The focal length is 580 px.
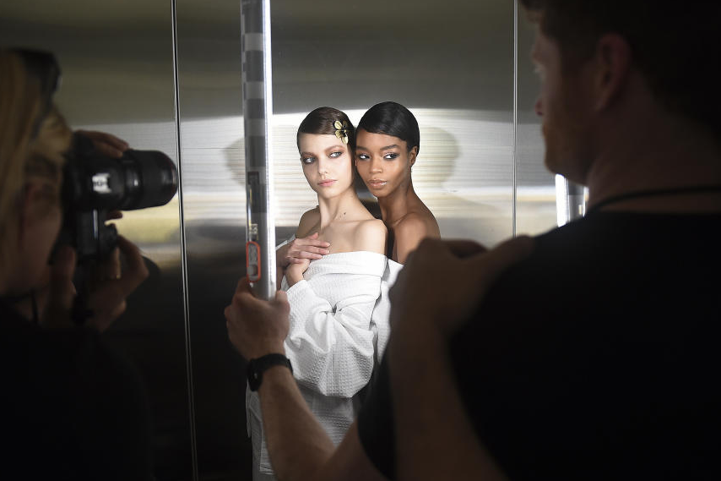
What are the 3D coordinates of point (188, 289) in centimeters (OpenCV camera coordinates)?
(-60, 17, 201)

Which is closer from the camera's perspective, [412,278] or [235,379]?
[412,278]

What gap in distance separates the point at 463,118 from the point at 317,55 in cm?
55

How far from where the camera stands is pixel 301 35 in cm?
197

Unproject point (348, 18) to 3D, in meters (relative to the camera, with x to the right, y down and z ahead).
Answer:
(-0.04, -0.76, 2.00)

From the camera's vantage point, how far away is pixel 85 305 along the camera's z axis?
0.68 metres

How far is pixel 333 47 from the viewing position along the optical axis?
6.51ft

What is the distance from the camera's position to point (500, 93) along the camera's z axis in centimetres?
210

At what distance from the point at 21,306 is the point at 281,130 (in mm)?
1412

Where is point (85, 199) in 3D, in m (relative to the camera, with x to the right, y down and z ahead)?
(-0.31, -0.05, 0.65)

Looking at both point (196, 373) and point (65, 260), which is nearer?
point (65, 260)

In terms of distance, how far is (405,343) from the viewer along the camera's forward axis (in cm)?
53

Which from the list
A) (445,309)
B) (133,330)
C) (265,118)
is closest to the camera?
(445,309)

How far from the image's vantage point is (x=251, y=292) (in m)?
1.23

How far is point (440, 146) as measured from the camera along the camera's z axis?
6.72 feet

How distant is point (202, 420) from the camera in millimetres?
1996

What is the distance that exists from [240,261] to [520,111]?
1.14 m

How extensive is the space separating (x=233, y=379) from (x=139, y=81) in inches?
40.7

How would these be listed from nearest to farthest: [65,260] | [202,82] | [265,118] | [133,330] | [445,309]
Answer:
[445,309] < [65,260] < [133,330] < [265,118] < [202,82]

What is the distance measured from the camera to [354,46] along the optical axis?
2003mm

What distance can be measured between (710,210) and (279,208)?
5.09 feet

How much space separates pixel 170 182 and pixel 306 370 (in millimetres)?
1134

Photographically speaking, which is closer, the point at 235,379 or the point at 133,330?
the point at 133,330
